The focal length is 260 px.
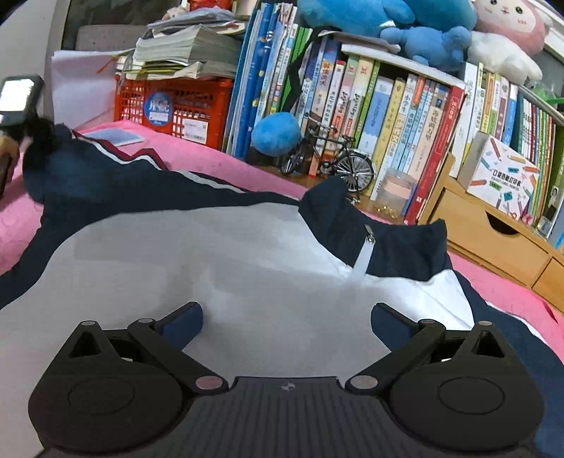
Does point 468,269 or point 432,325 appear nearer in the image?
point 432,325

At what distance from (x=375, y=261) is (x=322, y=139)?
224mm

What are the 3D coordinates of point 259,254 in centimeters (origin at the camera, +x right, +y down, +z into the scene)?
(-2.3, 0.9, 21.9)

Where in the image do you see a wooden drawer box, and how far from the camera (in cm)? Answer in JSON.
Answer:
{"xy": [494, 236], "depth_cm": 31.2}

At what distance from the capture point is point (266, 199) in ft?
0.95

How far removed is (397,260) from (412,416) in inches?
9.31

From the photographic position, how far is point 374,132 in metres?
0.39

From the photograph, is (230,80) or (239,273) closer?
(239,273)

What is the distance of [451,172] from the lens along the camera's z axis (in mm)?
349

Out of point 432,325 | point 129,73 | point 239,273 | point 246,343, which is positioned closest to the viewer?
point 432,325

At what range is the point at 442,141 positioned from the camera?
1.026ft

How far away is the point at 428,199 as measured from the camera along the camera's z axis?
35.7cm

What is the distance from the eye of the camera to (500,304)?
0.856 feet

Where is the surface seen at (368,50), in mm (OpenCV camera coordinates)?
(122, -290, 308)

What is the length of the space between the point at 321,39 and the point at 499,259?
443mm

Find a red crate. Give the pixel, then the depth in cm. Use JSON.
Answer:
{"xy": [176, 106], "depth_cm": 43.6}

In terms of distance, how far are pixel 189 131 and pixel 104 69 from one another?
1.080ft

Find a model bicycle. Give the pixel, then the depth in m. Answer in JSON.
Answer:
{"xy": [327, 155], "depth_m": 0.419}

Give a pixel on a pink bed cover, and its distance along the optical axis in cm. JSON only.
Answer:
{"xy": [212, 159], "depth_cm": 40.4}

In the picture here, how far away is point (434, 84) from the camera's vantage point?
30.1 centimetres

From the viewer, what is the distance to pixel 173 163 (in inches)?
14.40
